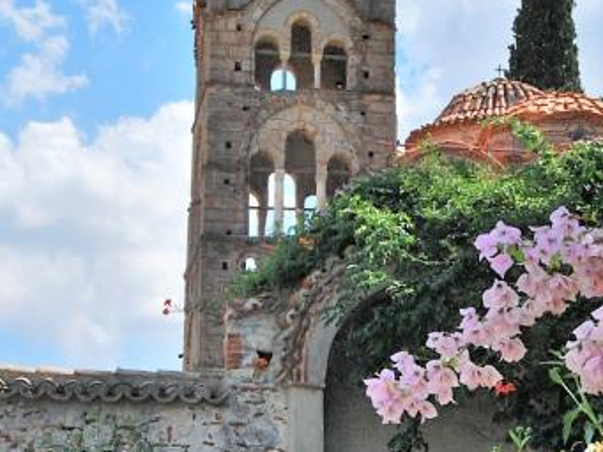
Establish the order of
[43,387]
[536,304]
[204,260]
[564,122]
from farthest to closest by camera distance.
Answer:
[204,260] > [564,122] > [43,387] > [536,304]

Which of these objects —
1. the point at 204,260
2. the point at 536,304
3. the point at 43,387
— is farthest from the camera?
the point at 204,260

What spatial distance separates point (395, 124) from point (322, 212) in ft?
54.2

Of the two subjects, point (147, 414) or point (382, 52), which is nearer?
point (147, 414)

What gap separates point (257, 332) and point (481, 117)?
24.6 feet

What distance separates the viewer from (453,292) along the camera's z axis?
36.9 feet

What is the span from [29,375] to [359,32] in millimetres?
18275

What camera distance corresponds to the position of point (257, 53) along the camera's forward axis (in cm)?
2921

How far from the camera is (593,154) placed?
1173 centimetres

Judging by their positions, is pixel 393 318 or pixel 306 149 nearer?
pixel 393 318

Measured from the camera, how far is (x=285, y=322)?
39.2 ft

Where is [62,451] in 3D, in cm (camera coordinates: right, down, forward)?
(-171, 162, 1132)

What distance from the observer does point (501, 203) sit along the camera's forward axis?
1161 centimetres

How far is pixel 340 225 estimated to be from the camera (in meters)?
12.0

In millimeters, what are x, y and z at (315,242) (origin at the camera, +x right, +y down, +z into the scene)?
(110, 130, 12108)

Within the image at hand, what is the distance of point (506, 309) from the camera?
12.4ft

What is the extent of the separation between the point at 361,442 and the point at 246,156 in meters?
16.5

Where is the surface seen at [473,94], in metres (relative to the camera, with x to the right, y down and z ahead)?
(2.18, -1.68, 19.90)

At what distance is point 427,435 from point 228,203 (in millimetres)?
16193

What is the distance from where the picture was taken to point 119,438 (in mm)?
11457

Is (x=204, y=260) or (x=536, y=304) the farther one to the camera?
(x=204, y=260)

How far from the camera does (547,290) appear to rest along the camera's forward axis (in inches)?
145

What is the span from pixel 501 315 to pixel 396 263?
787 centimetres
